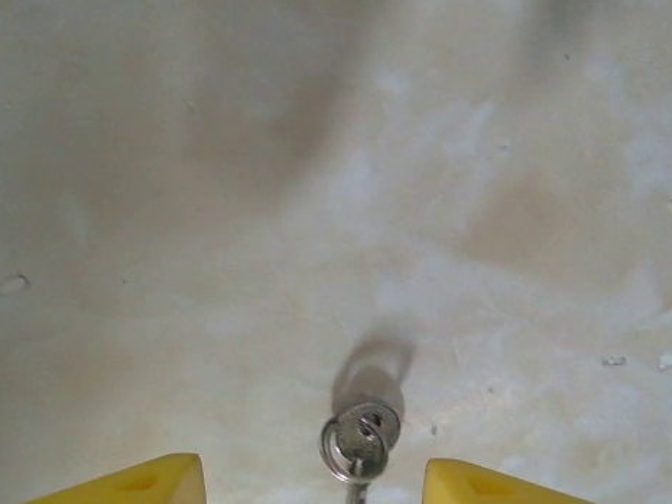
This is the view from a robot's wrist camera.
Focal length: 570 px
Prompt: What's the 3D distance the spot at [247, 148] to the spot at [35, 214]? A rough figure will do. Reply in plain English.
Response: Straight-line distance, the spot at [247, 148] to the spot at [35, 214]: 0.04 m.

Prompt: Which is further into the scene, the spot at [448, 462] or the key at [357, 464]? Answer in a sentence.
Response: Of the spot at [448, 462] and the key at [357, 464], the more remote from the camera is the key at [357, 464].

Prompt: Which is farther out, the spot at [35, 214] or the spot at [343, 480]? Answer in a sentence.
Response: Between the spot at [35, 214] and the spot at [343, 480], the object deeper in the scene is the spot at [343, 480].

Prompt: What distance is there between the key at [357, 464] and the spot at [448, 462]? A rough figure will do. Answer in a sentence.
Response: The distance from the key at [357, 464] to the spot at [448, 462] is 0.04 m.

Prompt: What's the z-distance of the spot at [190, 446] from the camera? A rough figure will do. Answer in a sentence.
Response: In camera coordinates, the spot at [190, 446] has a depth of 0.11 m.

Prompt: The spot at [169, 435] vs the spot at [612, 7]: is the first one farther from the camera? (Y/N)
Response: N

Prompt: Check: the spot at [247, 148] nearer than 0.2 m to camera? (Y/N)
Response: Y

